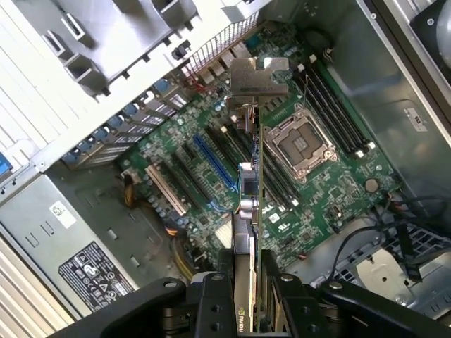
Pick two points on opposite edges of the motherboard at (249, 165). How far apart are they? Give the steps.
Real size ~ 31.6 cm
Opposite edges: (167, 225), (344, 96)
Size in the image = sqrt((344 - 167)**2 + (225 - 96)**2) = 219 px
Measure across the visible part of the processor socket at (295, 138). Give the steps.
Real size ~ 8.1 cm
Opposite edges: (283, 121), (315, 167)
Size in the image = sqrt((315 - 283)**2 + (167 - 121)**2) = 56 px
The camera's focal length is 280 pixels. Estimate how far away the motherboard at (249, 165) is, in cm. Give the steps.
Depth = focal length * real size / size in the image = 280 * 31.6 / 219 = 40.4 cm
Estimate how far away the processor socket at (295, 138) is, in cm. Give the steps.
Depth = focal length * real size / size in the image = 280 * 8.1 / 56 = 40.5 cm
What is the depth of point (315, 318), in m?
0.084
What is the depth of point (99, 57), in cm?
40.5
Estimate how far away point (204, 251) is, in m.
0.424
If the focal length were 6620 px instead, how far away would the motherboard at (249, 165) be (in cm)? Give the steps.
Depth = focal length * real size / size in the image = 6620 * 31.6 / 219 = 955.2 cm
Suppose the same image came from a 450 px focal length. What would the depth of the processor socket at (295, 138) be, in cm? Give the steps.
Depth = focal length * real size / size in the image = 450 * 8.1 / 56 = 65.1 cm
